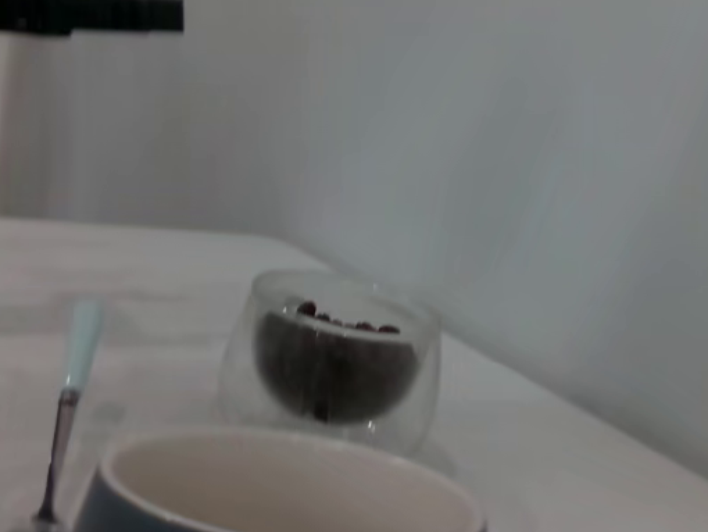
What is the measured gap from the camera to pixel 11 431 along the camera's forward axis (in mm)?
386

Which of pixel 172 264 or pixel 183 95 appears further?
pixel 183 95

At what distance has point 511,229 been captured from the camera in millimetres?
585

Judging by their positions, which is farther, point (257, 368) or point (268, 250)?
point (268, 250)

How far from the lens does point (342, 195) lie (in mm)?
745

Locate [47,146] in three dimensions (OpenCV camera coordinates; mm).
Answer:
(-481, -189, 1357)

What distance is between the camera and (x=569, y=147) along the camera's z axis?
1.756ft

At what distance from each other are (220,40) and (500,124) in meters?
0.421

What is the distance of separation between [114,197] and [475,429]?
815mm

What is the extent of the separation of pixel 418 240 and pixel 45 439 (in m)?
0.354

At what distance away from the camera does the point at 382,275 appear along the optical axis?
71.0cm

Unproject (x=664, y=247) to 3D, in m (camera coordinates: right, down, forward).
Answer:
(0.182, -0.011, 0.488)

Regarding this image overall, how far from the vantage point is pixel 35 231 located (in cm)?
70.9

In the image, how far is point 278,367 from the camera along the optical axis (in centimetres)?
36.9

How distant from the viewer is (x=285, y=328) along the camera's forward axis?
36.1cm

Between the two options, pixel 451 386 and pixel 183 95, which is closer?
pixel 451 386

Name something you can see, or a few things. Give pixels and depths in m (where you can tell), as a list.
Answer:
- blue spoon (63,439): 0.331 m
- gray cup (289,509)
- coffee beans (332,360): 0.357 m

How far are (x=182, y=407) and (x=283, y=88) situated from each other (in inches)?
17.32
